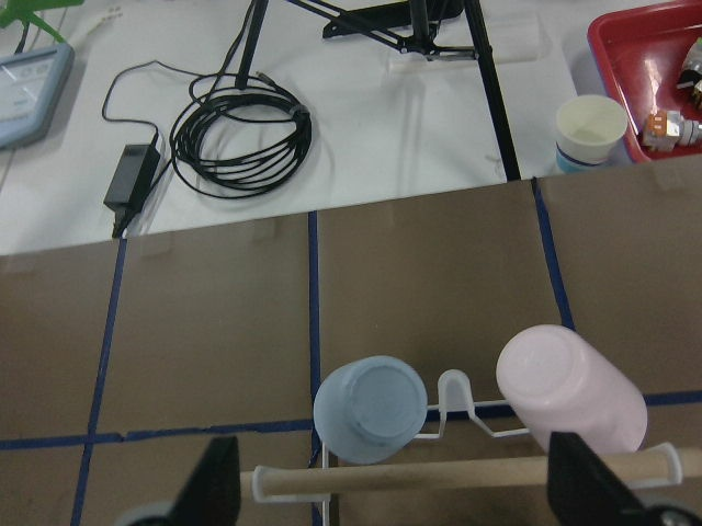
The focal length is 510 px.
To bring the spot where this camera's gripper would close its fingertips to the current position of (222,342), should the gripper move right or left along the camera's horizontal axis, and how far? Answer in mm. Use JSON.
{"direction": "left", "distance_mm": 148}

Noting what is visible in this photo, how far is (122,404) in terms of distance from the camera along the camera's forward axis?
524 millimetres

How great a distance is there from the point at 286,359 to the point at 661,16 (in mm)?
636

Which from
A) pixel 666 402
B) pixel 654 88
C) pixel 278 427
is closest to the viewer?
pixel 666 402

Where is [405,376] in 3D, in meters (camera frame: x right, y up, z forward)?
(0.032, -0.070, 0.314)

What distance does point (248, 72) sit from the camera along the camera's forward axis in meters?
0.778

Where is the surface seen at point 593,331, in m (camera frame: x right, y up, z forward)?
(0.216, -0.062, 0.458)

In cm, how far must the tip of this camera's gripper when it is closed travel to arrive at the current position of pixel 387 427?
15.2

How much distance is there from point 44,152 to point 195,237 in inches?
16.94

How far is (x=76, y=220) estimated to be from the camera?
0.752 meters

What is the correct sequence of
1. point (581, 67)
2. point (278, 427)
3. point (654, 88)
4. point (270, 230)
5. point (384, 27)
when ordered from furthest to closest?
point (384, 27) → point (581, 67) → point (654, 88) → point (270, 230) → point (278, 427)

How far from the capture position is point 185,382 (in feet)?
1.708

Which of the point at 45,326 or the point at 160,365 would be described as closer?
the point at 160,365

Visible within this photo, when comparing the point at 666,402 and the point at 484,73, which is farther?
the point at 484,73

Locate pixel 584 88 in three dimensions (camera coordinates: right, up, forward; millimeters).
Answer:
(302, 229, 667)

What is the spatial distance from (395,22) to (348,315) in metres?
0.496

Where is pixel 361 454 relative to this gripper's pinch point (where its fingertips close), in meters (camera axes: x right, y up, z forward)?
(-0.007, -0.064, 0.164)

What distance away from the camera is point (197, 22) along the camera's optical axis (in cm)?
90.8

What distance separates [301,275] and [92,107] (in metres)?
0.569

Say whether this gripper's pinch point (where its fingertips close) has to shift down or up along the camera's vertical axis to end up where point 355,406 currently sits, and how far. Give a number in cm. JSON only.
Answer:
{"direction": "down", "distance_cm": 3.0}

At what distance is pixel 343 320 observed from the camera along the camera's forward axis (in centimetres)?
51.4

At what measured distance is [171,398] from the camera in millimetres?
516

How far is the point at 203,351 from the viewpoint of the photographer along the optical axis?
0.532 m

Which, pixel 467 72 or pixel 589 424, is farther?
pixel 467 72

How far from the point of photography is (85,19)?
0.993 metres

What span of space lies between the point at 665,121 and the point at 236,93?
57.9 cm

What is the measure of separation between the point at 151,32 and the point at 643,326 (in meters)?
0.914
